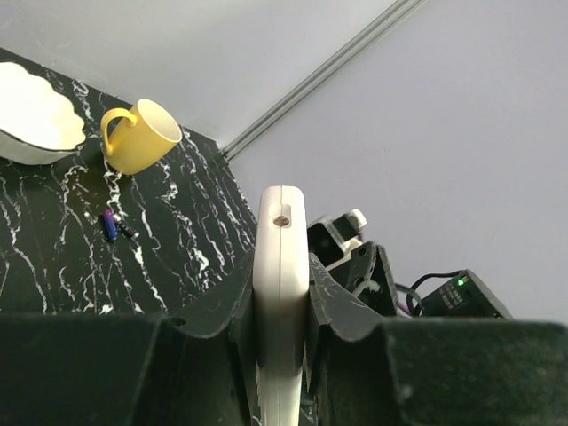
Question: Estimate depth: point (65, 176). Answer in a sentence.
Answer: Point (65, 176) sits 45.1 cm from the camera.

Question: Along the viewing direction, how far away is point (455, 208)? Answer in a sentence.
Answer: Point (455, 208) is at a depth of 71.9 cm.

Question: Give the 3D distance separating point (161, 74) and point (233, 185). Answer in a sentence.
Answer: Point (161, 74) and point (233, 185) sit about 29.9 cm from each other.

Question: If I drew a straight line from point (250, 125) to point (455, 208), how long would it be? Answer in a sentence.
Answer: A straight line from point (250, 125) to point (455, 208) would be 55.2 cm long.

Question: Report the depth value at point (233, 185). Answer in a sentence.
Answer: Point (233, 185) sits 86.2 cm from the camera.

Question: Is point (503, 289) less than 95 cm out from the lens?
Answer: Yes.

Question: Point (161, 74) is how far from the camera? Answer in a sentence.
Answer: The range from the camera to point (161, 74) is 66.5 cm.

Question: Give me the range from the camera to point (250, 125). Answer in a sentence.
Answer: In this image, the depth of point (250, 125) is roughly 94.1 cm.

